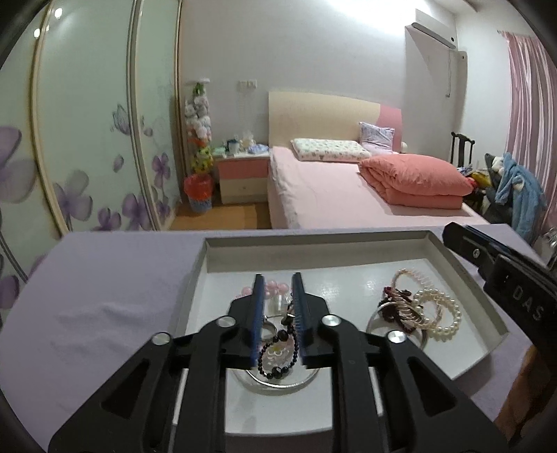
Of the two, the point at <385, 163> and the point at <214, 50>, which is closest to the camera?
That's the point at <385, 163>.
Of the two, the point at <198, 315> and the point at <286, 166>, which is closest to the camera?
That's the point at <198, 315>.
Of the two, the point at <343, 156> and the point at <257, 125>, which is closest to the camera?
That's the point at <343, 156>.
